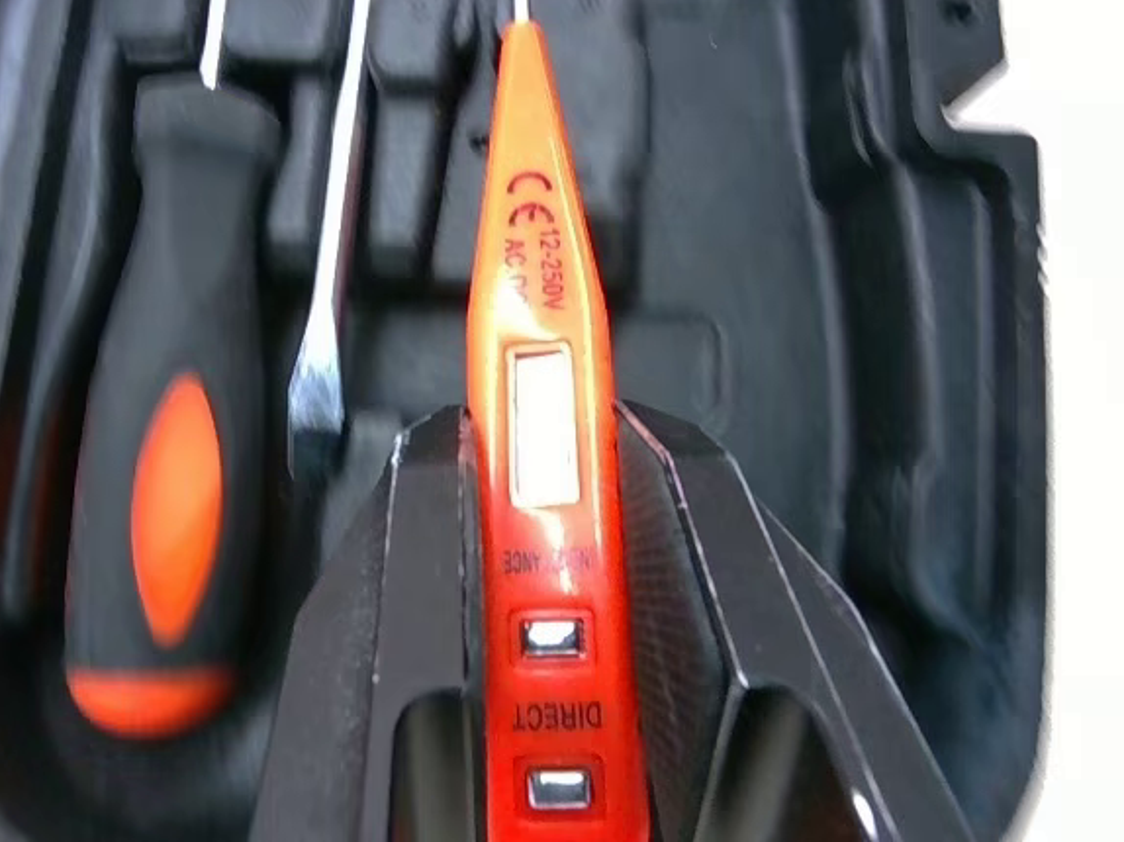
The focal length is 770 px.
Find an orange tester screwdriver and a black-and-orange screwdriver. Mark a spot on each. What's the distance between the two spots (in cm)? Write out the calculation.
Orange tester screwdriver: at (537, 296), depth ≈ 9.5 cm
Black-and-orange screwdriver: at (167, 472), depth ≈ 10.2 cm
Difference in the image plane ≈ 5.4 cm
Depth difference = 10.2 - 9.5 = 0.7 cm
Total distance = √(difference in the image plane² + depth difference²) = √(5.4² + 0.7²) = 5.4 cm
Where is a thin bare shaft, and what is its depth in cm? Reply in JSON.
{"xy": [329, 235], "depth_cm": 11.6}
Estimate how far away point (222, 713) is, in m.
0.102
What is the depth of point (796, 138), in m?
0.132
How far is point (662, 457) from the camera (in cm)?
7.6
